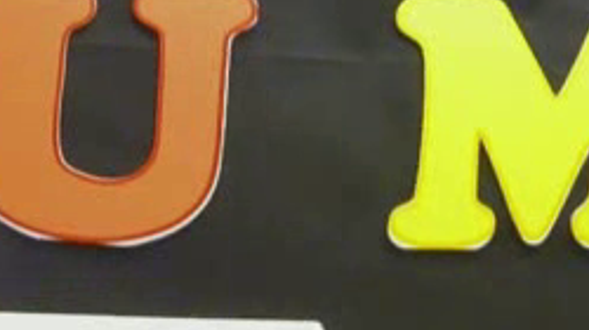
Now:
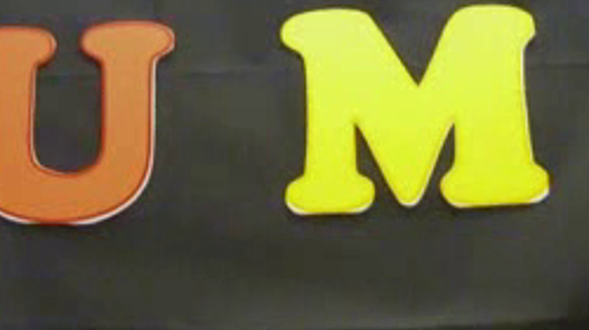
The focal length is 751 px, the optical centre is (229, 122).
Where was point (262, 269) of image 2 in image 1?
[347, 314]
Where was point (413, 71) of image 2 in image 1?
[551, 78]
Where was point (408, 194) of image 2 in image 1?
[534, 230]
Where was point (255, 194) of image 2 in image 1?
[348, 219]
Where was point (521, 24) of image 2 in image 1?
out of view
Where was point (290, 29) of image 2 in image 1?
[408, 11]
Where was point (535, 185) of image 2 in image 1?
out of view
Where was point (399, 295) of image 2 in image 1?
out of view
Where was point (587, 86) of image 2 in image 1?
out of view
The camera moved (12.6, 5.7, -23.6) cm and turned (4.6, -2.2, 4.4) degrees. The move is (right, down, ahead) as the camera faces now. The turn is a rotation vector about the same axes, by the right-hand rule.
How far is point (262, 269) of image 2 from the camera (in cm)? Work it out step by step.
In image 1: (347, 314)
Lens distortion: too large to triangulate
Estimated depth ~ 95.4 cm
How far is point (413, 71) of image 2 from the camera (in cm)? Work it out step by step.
In image 1: (551, 78)
Lens distortion: too large to triangulate
Estimated depth ~ 96.9 cm
